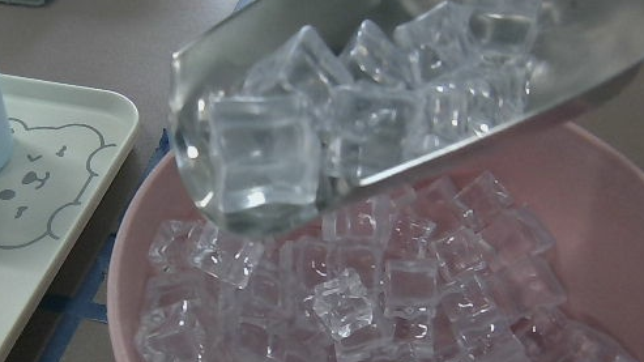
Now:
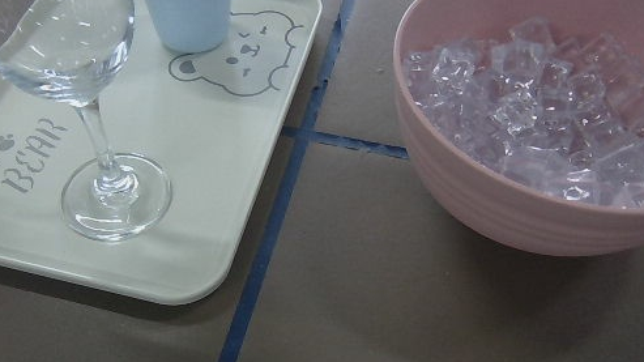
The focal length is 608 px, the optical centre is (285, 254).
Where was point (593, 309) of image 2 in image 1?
out of view
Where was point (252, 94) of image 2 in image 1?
[19, 246]
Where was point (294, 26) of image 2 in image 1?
[103, 145]
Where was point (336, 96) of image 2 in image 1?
hidden
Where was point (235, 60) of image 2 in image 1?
[11, 194]
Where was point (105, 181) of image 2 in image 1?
out of view
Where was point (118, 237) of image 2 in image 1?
out of view
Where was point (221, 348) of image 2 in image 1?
out of view
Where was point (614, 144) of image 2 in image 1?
[491, 356]
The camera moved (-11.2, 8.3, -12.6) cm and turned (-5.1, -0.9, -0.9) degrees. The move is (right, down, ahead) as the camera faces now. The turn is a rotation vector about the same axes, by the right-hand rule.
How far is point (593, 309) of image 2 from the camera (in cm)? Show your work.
Same point in image 1: out of view, so can't triangulate
Depth by eye ~ 35.1 cm
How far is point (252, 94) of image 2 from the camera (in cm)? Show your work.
Same point in image 1: (19, 246)
Lens distortion: small
Without the rotation = (19, 246) rotated by (5.1, 0.9, 0.9) degrees = (29, 188)
Parallax in x = 29 - 252 = -223 px
Pixels from centre = 29 - 285 = -256 px
Depth = (focal length * move right - pixels from centre * move ahead) / parallax = (608 * (-11.2) - (-256) * (-12.6)) / (-223) = (-6809.6 - 3225.6) / (-223) = -10035.2 / (-223) = 45.0 cm
